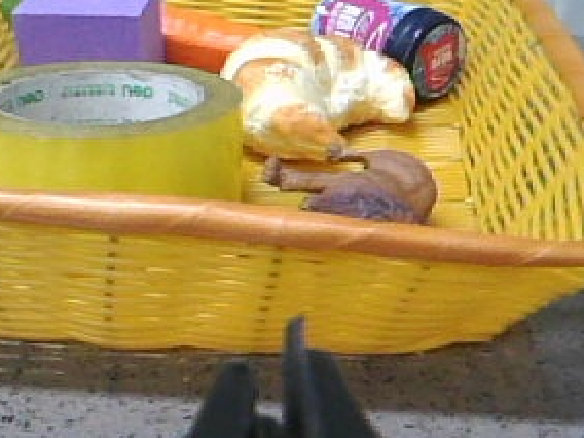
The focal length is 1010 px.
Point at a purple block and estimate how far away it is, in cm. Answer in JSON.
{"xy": [85, 21], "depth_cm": 46.6}
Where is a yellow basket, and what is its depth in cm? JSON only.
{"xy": [165, 272], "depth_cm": 28.5}
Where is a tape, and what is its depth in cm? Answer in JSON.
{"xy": [95, 126], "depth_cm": 34.5}
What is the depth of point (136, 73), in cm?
42.1
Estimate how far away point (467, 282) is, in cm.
28.6
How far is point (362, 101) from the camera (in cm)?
49.2
